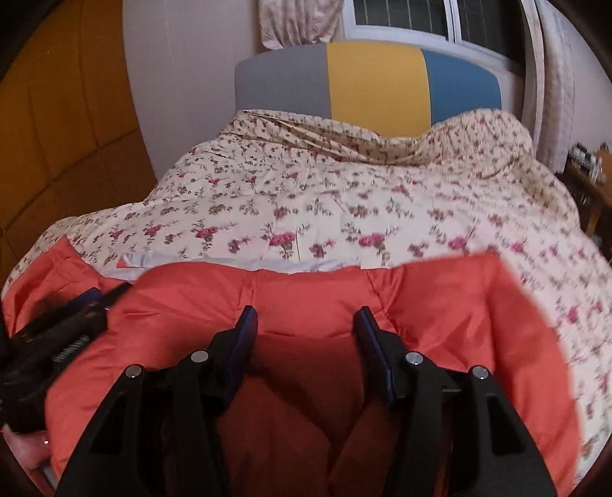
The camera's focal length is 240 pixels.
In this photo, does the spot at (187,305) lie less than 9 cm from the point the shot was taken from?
No.
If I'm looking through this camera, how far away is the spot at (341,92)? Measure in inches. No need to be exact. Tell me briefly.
The spot at (341,92) appears at a camera distance of 27 in.
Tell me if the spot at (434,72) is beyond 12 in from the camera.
Yes.
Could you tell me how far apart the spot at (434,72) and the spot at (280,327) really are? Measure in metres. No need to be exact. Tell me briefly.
The spot at (434,72) and the spot at (280,327) are 1.00 m apart.
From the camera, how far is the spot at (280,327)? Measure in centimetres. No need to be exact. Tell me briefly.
The camera is separated from the spot at (280,327) by 11 cm.
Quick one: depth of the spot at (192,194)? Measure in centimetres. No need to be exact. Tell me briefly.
The distance between the lens and the spot at (192,194) is 49 cm.
